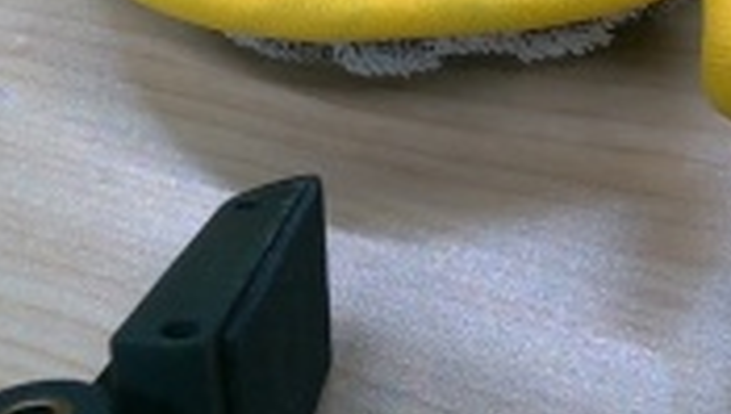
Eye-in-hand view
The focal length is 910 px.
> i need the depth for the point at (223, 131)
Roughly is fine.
13 centimetres
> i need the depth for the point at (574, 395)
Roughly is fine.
10 centimetres
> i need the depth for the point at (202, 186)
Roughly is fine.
13 centimetres
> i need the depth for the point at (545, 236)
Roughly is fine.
11 centimetres
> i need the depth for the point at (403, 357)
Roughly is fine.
11 centimetres
